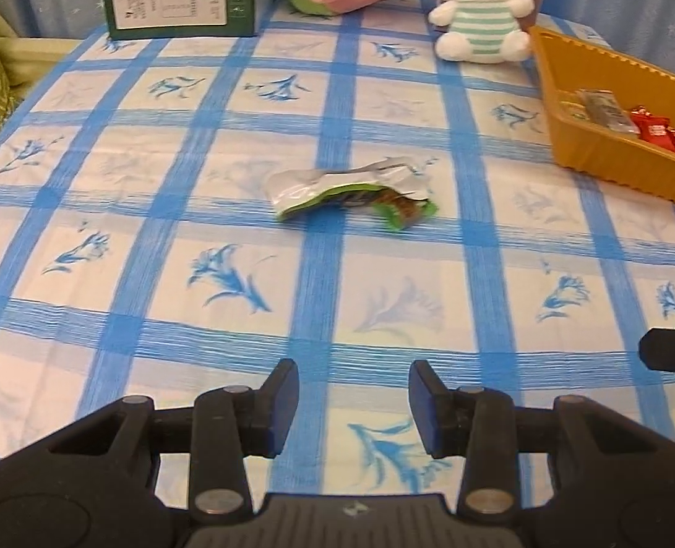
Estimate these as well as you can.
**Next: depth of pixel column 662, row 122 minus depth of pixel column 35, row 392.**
Pixel column 662, row 122 is farther by 0.160 m.

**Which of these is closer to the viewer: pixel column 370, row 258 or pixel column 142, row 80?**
Going with pixel column 370, row 258.

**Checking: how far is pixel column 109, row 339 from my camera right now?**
Roughly 0.269 m.

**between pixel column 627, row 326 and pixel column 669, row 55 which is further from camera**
Pixel column 669, row 55 sits farther back.

